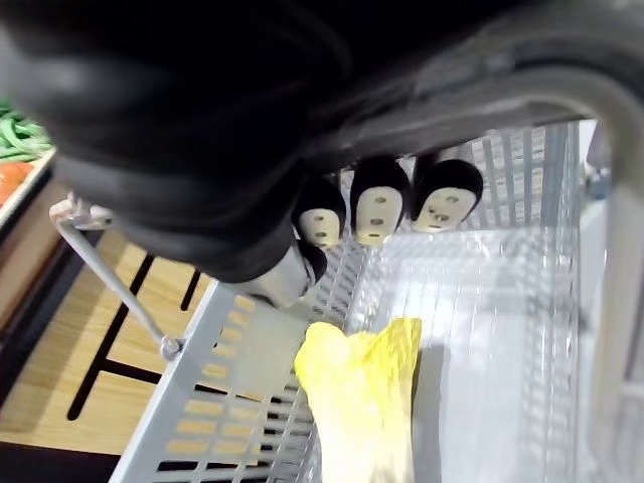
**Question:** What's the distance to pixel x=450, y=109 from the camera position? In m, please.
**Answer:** 0.062

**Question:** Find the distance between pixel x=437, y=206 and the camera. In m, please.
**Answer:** 0.092

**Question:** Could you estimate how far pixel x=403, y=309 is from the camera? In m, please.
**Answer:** 0.304

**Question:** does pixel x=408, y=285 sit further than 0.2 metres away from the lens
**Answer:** Yes.

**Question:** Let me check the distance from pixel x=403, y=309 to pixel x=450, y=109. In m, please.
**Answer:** 0.263

